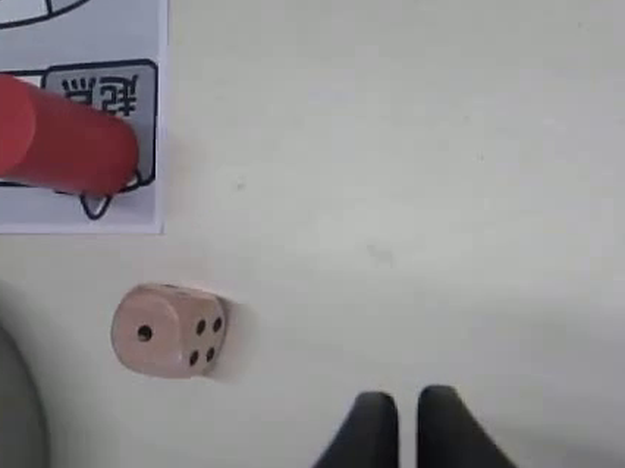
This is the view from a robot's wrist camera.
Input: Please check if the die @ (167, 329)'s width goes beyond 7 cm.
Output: no
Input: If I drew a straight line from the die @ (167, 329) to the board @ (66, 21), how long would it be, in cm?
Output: Around 14.3 cm, point to point.
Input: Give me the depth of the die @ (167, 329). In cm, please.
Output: I'd estimate 24.4 cm.
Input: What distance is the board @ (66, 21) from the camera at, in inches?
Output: Roughly 11.6 in from the viewpoint.
